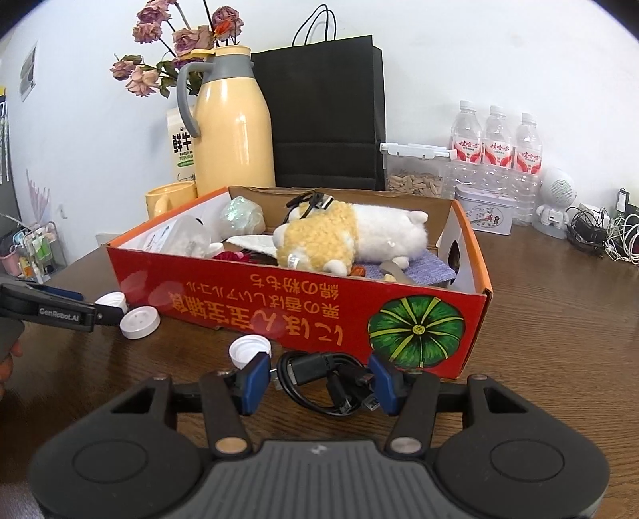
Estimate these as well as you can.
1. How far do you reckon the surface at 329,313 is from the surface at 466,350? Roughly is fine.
90 mm.
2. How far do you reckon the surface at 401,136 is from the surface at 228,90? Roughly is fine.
349 mm.
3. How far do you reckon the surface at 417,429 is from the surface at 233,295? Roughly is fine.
168 mm.
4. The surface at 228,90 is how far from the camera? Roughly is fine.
367 mm.
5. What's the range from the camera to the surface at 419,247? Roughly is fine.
241 mm.
